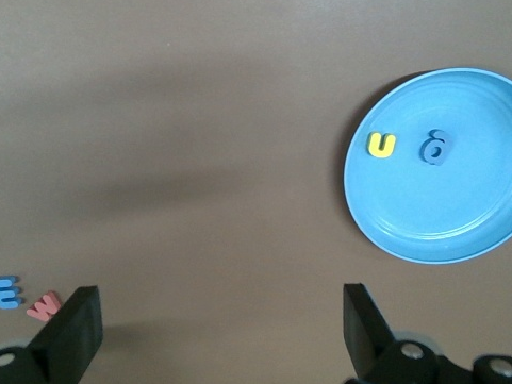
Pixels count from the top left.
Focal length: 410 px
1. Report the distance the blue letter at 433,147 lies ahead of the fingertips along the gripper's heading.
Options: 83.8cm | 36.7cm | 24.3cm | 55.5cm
24.3cm
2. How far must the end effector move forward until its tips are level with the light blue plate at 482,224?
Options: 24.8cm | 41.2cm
24.8cm
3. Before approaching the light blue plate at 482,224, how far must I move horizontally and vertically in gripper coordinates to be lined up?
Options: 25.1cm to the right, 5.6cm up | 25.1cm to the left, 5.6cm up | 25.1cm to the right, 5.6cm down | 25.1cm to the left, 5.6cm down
25.1cm to the right, 5.6cm down
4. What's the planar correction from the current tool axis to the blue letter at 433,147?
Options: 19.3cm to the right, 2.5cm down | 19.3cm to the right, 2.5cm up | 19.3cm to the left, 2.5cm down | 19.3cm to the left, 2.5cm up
19.3cm to the right, 2.5cm up
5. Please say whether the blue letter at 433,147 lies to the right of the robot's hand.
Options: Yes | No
Yes
